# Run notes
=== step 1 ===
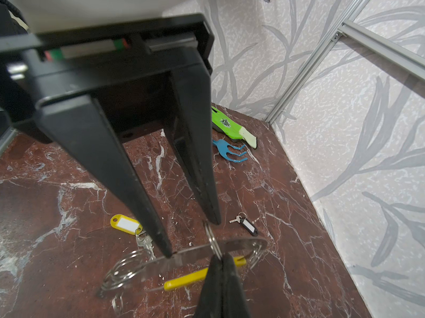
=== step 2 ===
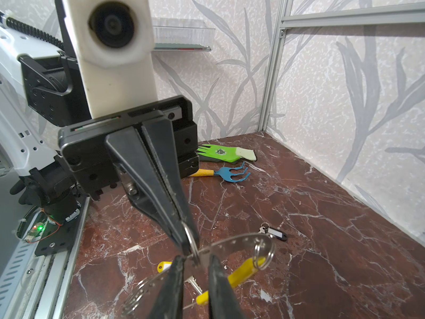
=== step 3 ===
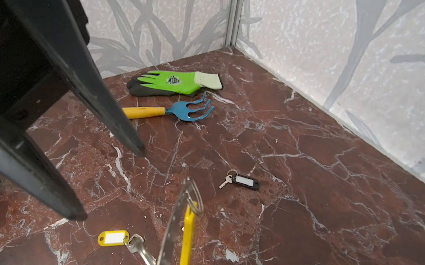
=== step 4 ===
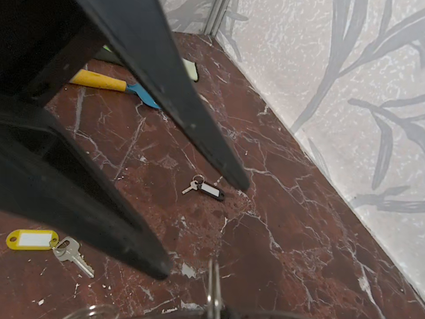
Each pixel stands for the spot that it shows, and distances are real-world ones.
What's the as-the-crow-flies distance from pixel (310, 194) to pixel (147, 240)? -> Roughly 52.2 centimetres in a straight line.
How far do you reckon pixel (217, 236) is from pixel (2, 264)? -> Looks like 25.0 centimetres.
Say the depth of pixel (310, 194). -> Approximately 56.9 centimetres.
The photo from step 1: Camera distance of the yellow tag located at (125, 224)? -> 29.1 centimetres from the camera.
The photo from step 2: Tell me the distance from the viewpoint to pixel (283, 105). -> Roughly 78.3 centimetres from the viewpoint.
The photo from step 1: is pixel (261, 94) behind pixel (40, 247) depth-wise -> Yes
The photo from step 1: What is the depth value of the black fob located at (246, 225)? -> The black fob located at (246, 225) sits about 38.9 centimetres away.
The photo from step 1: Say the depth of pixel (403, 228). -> It's 39.3 centimetres away.
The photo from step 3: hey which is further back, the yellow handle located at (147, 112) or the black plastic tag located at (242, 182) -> The yellow handle, by depth.
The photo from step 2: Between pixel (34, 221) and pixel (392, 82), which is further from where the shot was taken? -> Pixel (392, 82) is deeper.
